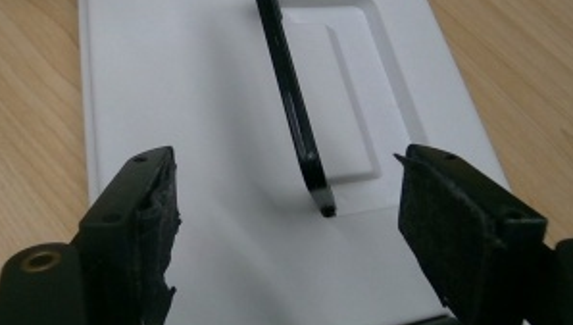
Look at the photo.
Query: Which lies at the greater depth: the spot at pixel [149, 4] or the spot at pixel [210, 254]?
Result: The spot at pixel [149, 4].
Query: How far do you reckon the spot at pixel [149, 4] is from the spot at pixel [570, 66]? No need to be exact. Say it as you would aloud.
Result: Twenty-seven centimetres.
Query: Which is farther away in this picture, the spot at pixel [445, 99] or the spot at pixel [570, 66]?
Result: The spot at pixel [570, 66].
